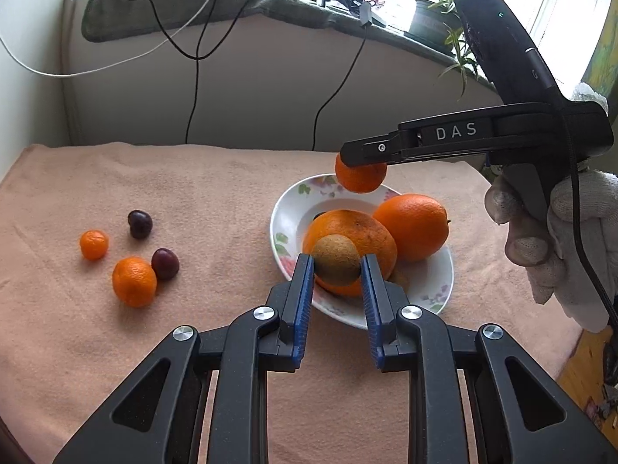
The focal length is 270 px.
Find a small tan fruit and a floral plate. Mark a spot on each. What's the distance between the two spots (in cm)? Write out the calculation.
Small tan fruit: pixel (336, 257), depth ≈ 11.6 cm
Floral plate: pixel (314, 195), depth ≈ 27.1 cm
Gap across the image ≈ 3.5 cm
Depth gap = 27.1 - 11.6 = 15.5 cm
Distance = √(gap across the image² + depth gap²) = √(3.5² + 15.5²) = 15.9 cm
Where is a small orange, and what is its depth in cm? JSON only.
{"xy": [135, 281], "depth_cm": 13.6}
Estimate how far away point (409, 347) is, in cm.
6.7
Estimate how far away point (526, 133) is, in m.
0.102
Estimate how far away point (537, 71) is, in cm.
9.6
